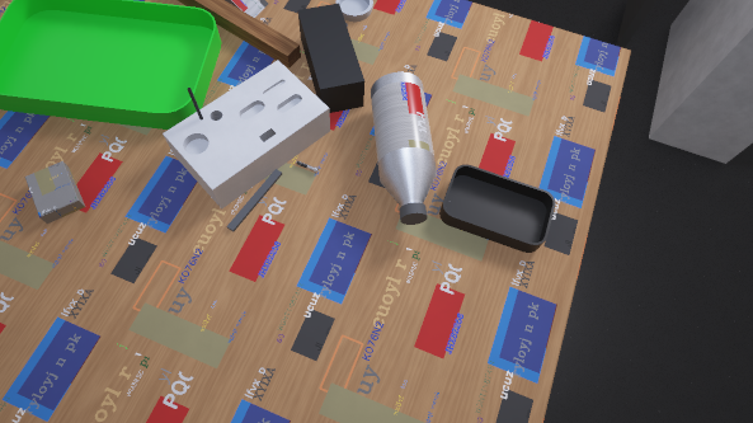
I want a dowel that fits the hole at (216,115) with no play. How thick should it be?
1.5 centimetres
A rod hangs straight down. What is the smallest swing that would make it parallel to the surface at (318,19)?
90°
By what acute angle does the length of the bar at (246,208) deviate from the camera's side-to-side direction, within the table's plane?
58°
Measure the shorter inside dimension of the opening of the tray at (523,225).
6.9 centimetres
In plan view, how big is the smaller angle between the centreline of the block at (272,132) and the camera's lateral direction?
43°
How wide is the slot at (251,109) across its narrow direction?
1.7 centimetres
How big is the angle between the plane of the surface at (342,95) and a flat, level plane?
90°
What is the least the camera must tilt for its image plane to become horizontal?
27°
